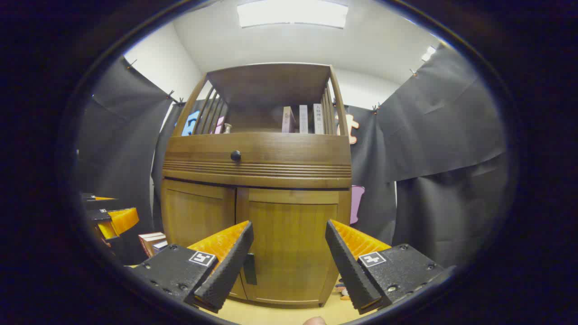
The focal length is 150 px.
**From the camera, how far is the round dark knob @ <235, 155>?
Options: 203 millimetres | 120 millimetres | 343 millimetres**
343 millimetres

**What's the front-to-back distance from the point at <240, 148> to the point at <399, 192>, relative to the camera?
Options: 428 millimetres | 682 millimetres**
428 millimetres

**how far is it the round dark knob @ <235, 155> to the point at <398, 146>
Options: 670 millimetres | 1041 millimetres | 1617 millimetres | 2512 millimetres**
1041 millimetres

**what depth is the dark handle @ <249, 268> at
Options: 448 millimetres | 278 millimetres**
278 millimetres

